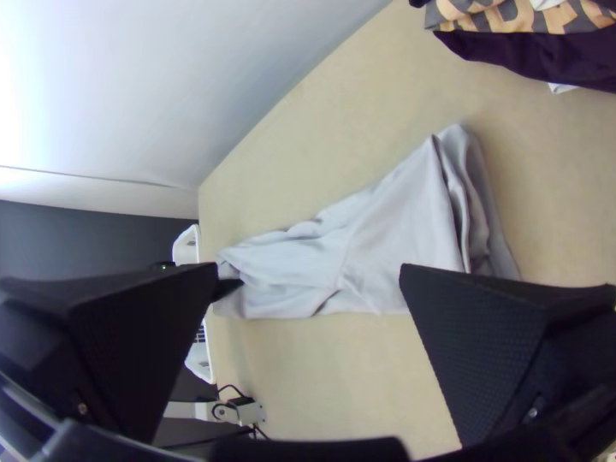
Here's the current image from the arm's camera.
From the lens, the surface at (234, 73) is about 24.3 inches away.
The surface at (536, 250) sits 8.5 inches from the camera.
Seen from the camera, the surface at (526, 238) lies at a depth of 8.8 inches.
From where the picture was taken, the surface at (156, 346) is about 2.6 inches away.
The depth of the surface at (243, 253) is 24.7 inches.
Seen from the camera, the surface at (358, 316) lies at a depth of 15.6 inches.
distance from the surface at (234, 73) to the surface at (536, 250) is roughly 27.2 inches
